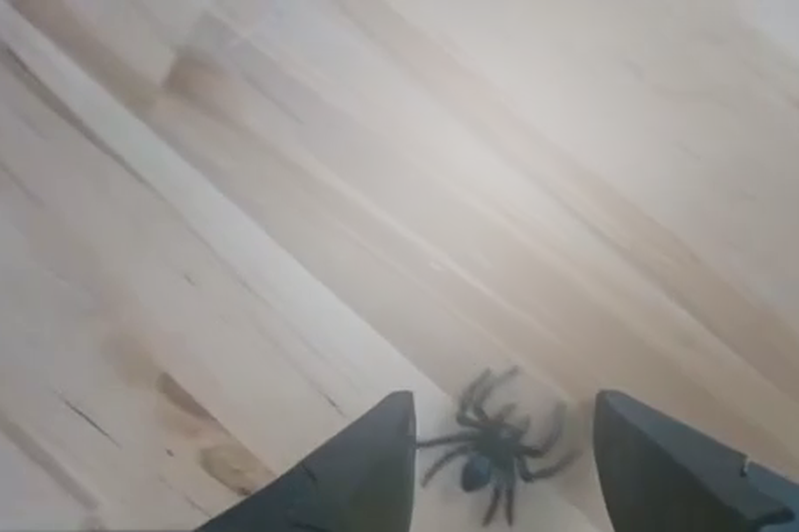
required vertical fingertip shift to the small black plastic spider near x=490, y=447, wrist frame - 12 mm down
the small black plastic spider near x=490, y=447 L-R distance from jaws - 4 mm to the left
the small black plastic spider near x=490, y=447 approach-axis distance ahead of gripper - 7 mm
